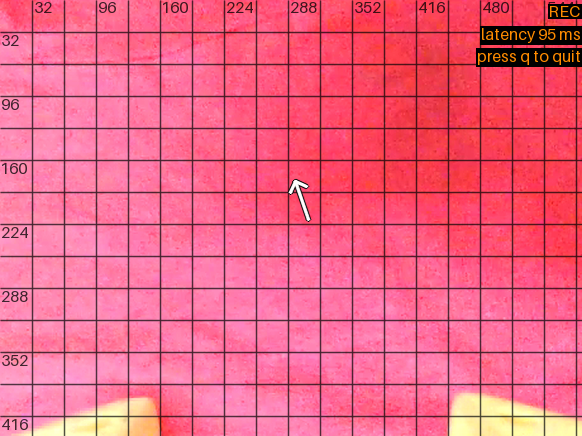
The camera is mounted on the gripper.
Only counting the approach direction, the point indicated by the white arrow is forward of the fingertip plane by 7.5 centimeters.
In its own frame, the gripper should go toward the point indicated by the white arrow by 0.2 centimeters left and 2.1 centimeters up.
